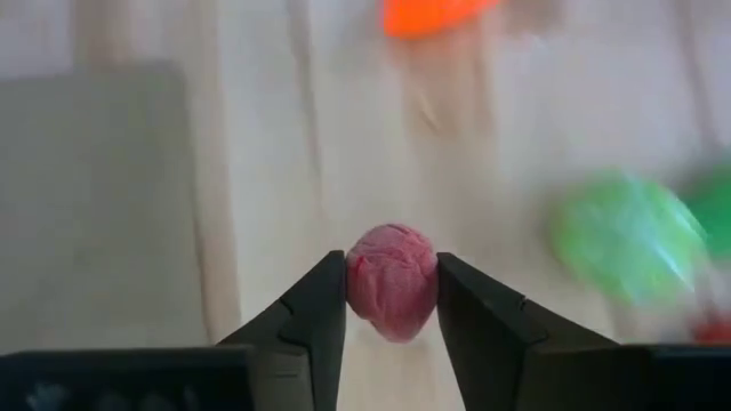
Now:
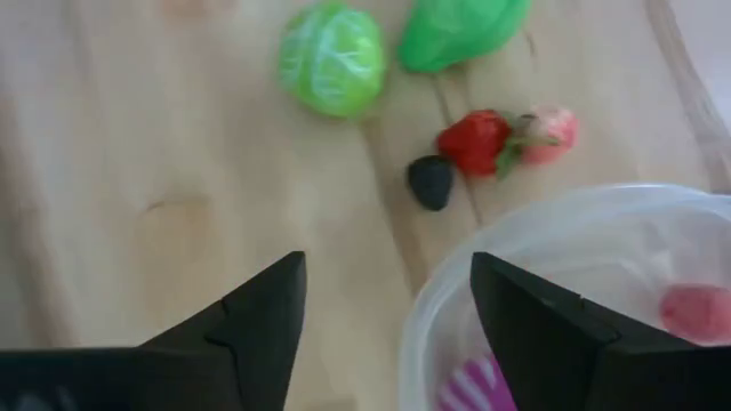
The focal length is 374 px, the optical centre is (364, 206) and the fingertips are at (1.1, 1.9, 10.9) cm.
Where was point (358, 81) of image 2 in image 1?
[676, 283]
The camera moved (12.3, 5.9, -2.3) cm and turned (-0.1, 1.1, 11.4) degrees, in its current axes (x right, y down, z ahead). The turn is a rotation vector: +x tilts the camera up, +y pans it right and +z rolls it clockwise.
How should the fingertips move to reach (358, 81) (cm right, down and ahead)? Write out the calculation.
Match in image 1: (676, 283)
Lens distortion: small
Without the rotation = (676, 283) rotated by (0.1, -1.1, -11.4) degrees = (673, 220)
Shift in x = 673 − 358 = 315 px
Pixels from centre = 673 − 364 = 309 px
Depth = (focal length × move right − pixels from centre × move ahead) ÷ shift = (374 × 12.3 − 309 × (-2.3)) ÷ 315 = (4600.2 − (-710.7)) ÷ 315 = 5310.9 ÷ 315 = 16.9 cm
Right of the camera = (x − centre x) × depth ÷ focal length = (358 − 364) × 16.9 ÷ 374 = -0.3 cm
Down from the camera = (y − centre y) × depth ÷ focal length = (81 − 206) × 16.9 ÷ 374 = -5.6 cm
From the fingertips = (right, down, depth) − fingertips = (-0.3, -5.6, 16.9) − (1.1, 1.9, 10.9) = (-1.4, -7.5, 6.0) cm
Would the fingertips close on that exact spot? no
